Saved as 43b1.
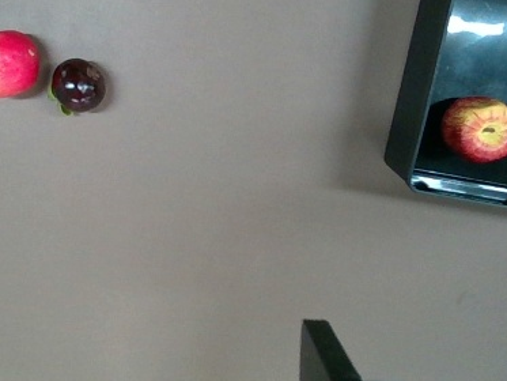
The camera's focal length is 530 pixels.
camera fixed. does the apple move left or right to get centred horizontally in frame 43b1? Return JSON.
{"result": "left"}
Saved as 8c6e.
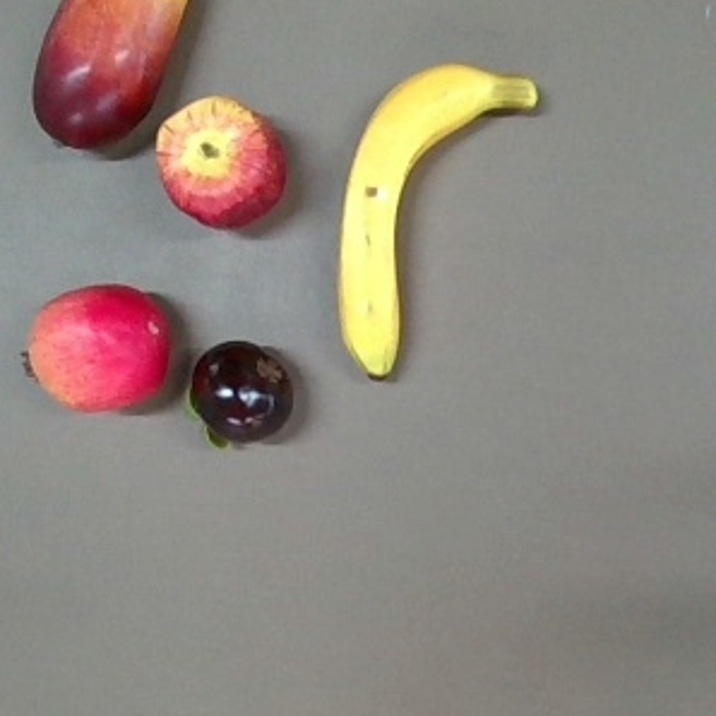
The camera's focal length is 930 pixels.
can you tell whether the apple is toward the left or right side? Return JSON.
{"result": "left"}
